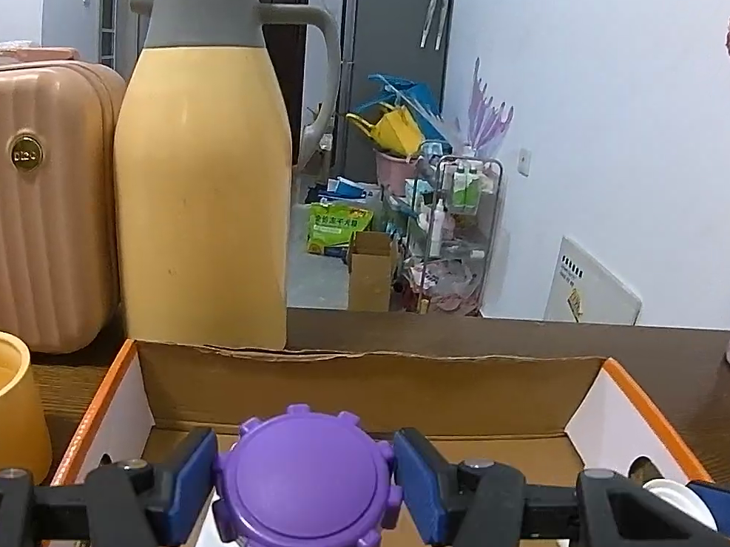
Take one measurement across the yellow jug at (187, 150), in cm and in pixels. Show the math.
Real size ≈ 13.4 cm
Endpoints: (114, 139), (292, 168)
Size in the image = √((292 - 114)² + (168 - 139)²) = 180 px
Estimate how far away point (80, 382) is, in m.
0.410
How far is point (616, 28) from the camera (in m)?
1.096
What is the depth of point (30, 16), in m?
2.099
